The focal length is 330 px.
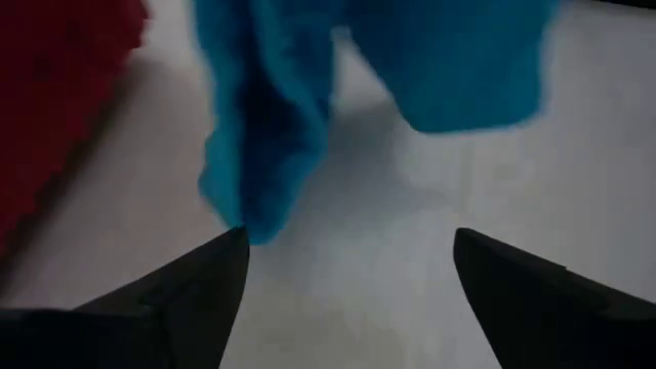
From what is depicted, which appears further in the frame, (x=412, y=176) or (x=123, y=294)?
(x=412, y=176)

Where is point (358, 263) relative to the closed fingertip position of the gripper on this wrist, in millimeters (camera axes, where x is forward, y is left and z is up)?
(155, -12, -41)

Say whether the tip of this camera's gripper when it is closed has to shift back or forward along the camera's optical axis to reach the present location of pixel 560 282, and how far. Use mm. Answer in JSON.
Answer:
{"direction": "back", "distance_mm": 41}

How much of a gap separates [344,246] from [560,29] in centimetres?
35.3

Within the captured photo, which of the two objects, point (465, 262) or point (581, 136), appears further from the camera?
point (581, 136)

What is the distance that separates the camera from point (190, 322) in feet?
0.231

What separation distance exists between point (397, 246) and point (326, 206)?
0.221ft

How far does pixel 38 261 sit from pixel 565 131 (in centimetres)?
47.5

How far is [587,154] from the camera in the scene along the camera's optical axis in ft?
1.005

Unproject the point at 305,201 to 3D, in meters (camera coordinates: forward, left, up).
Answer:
(0.286, 0.021, -0.012)

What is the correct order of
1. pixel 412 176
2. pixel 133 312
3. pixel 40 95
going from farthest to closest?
pixel 412 176, pixel 40 95, pixel 133 312

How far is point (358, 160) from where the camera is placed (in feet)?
0.994

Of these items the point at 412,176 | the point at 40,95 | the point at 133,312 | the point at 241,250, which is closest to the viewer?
the point at 133,312

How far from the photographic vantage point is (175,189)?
0.947 feet

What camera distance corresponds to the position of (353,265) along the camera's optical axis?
0.865 feet

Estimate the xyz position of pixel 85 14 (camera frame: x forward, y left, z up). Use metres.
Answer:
(0.223, 0.166, 0.117)

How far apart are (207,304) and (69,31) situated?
23.8cm

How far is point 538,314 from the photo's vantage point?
0.233ft

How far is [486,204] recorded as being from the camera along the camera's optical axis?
0.286 meters

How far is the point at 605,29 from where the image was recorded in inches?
14.69

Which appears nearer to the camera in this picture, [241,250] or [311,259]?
[241,250]

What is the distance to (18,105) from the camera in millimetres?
205

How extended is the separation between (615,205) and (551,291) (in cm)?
29.8

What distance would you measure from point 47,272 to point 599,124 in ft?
1.654

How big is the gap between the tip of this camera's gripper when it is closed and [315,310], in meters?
0.160

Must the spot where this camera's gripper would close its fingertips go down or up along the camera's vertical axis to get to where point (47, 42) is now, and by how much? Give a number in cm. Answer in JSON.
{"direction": "up", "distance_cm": 11.0}

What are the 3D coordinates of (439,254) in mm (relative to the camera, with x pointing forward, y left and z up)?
(268, -88, -54)
